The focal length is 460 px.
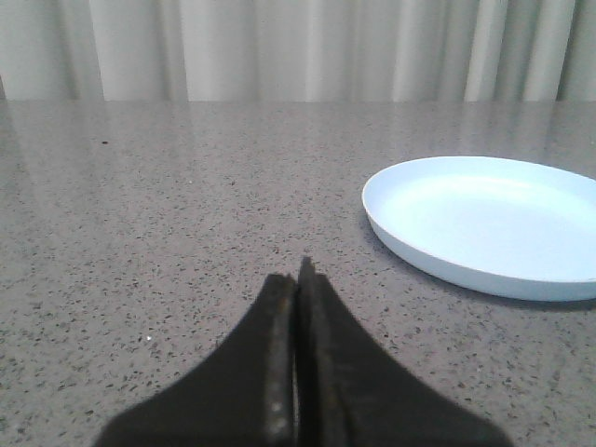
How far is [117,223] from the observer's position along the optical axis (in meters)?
0.332

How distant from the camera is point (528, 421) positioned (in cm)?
17.9

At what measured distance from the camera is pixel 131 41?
664 millimetres

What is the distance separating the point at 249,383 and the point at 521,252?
27.0cm

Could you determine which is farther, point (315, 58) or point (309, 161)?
point (315, 58)

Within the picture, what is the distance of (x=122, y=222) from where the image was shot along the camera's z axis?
333 millimetres

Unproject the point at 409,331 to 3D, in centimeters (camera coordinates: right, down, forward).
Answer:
(5.4, 6.3, 22.5)

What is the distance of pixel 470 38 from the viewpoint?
0.658 metres

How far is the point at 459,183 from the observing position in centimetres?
38.2

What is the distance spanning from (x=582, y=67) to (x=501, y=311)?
0.598 m

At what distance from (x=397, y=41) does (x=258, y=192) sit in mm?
397

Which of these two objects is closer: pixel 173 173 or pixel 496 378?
pixel 496 378

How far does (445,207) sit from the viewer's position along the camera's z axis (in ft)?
1.146

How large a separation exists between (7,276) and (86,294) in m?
0.058

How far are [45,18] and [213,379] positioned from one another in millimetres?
745

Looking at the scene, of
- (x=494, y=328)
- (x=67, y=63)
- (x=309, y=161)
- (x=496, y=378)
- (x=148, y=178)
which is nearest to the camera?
(x=496, y=378)

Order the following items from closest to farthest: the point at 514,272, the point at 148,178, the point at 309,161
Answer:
the point at 514,272
the point at 148,178
the point at 309,161

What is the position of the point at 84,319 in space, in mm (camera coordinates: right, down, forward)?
(-110, 60, 235)

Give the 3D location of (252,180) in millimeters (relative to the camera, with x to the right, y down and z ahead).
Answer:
(-41, -20, 406)

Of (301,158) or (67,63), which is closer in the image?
(301,158)

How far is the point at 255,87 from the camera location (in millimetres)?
708

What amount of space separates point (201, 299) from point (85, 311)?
0.060 metres

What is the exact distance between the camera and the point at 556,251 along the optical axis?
0.290m
